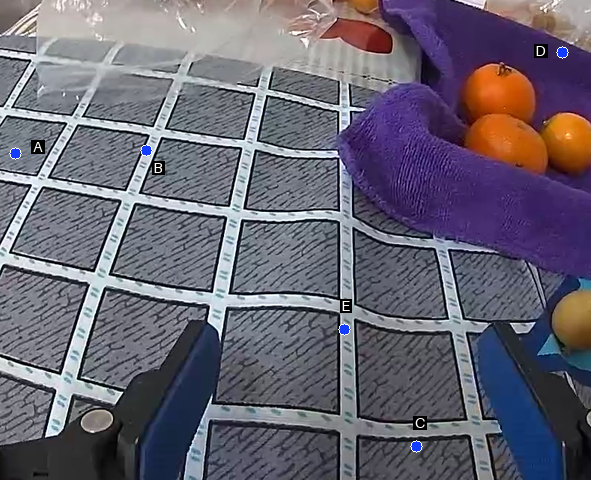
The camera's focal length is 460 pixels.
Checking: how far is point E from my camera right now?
I'd estimate 14.4 cm.
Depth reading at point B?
Point B sits about 18.9 cm away.
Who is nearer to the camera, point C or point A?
Point C is closest.
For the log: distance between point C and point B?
roughly 15.5 cm
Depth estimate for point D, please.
28.5 cm or so.
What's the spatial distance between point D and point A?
35.9 cm
